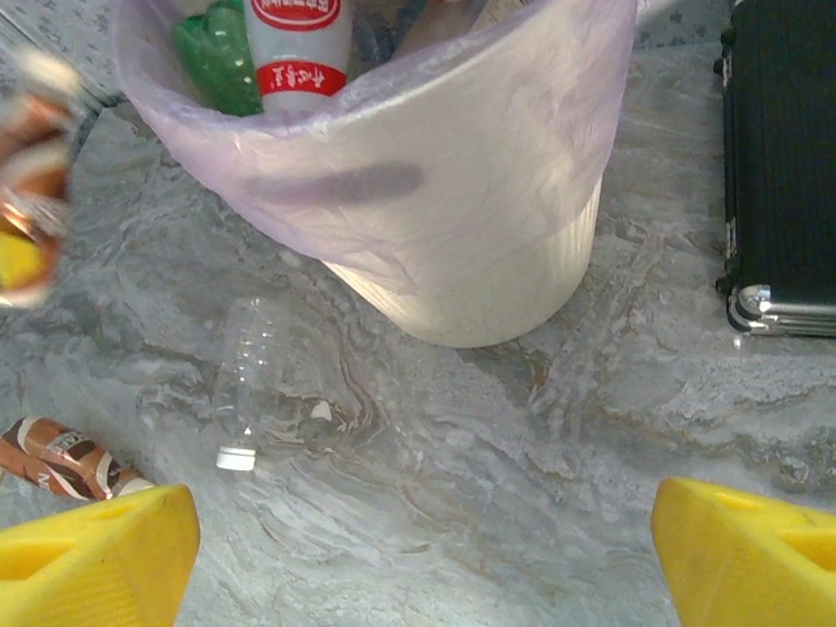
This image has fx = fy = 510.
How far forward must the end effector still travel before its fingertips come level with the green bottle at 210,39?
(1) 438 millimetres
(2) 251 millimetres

2

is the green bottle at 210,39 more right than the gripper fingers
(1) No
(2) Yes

1

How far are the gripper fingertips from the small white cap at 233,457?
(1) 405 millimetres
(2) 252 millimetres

1

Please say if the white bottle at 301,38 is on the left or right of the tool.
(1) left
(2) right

1

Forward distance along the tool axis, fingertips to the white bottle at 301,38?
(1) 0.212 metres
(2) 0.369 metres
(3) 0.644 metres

1

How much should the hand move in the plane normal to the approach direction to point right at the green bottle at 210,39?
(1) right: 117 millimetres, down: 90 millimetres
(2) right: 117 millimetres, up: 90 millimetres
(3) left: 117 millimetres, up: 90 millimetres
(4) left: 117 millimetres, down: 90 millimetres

3

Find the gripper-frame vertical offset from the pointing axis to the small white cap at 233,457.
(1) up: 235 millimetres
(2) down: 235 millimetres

2

